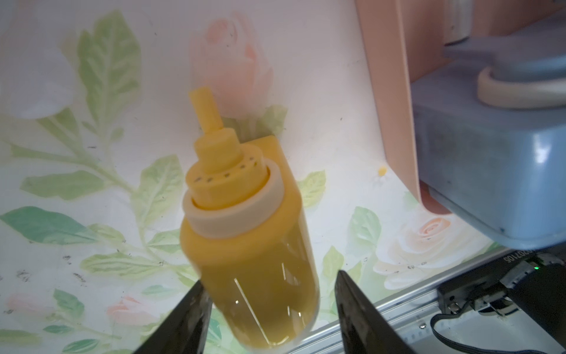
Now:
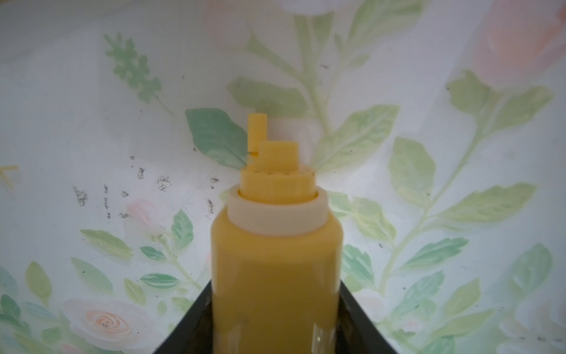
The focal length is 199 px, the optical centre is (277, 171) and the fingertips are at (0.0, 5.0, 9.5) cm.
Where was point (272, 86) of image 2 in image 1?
[60, 175]
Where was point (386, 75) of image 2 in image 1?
[147, 137]
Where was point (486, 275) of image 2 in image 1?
[336, 241]
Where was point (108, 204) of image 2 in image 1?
out of view
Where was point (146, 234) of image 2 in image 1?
[40, 317]
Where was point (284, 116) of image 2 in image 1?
[88, 192]
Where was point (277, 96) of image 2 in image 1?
[70, 180]
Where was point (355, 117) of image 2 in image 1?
[147, 173]
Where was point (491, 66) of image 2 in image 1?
[224, 103]
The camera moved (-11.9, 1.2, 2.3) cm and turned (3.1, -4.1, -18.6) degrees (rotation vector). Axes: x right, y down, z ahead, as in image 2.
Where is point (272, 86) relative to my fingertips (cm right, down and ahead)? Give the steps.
In image 1: (60, 175)
Lens distortion: small
With the camera's turn undone = (60, 175) rotated by (-3.1, 4.1, 18.6) degrees = (97, 123)
Disparity in x = 97 − 272 = -175 px
Pixels from centre = 97 − 277 = -180 px
Depth = (focal length × move right − pixels from centre × move ahead) ÷ disparity = (199 × (-11.9) − (-180) × 2.3) ÷ (-175) = (-2368.1 − (-414)) ÷ (-175) = -1954.1 ÷ (-175) = 11.2 cm
Right of the camera ≈ -0.3 cm
Down from the camera ≈ -4.5 cm
From the fingertips = (right, down, depth) − fingertips = (-0.3, -4.5, 11.2) − (0.0, 5.0, 9.5) = (-0.3, -9.5, 1.7) cm
Between the fingers? no
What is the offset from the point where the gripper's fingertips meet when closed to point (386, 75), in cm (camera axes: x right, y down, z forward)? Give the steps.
In image 1: (147, 137)
Lens distortion: small
With the camera's turn undone = (147, 137) rotated by (-3.1, 4.1, 18.6) degrees = (182, 114)
Disparity in x = 182 − 386 = -204 px
Pixels from centre = 182 − 277 = -95 px
Depth = (focal length × move right − pixels from centre × move ahead) ÷ disparity = (199 × (-11.9) − (-95) × 2.3) ÷ (-204) = (-2368.1 − (-218.5)) ÷ (-204) = -2149.6 ÷ (-204) = 10.5 cm
Right of the camera ≈ 5.8 cm
Down from the camera ≈ -4.8 cm
From the fingertips = (right, down, depth) − fingertips = (5.8, -4.8, 10.5) − (0.0, 5.0, 9.5) = (5.8, -9.8, 1.0) cm
Between the fingers? no
